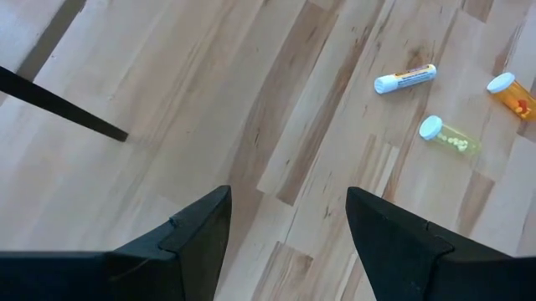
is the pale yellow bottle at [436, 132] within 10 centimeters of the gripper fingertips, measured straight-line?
No

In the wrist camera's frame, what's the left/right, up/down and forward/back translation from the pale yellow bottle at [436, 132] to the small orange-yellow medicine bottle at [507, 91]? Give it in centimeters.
Right by 10.0 centimeters, up by 5.1 centimeters and forward by 2.3 centimeters

